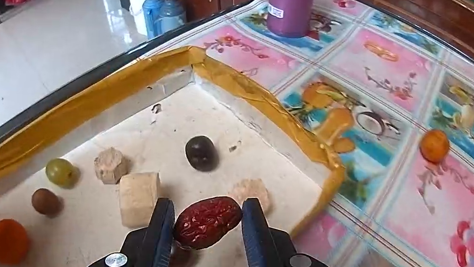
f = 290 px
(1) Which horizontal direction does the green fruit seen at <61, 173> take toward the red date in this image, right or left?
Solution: right
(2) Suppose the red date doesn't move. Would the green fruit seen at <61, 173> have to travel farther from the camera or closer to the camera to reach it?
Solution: closer
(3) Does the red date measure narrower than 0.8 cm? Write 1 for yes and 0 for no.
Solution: 0
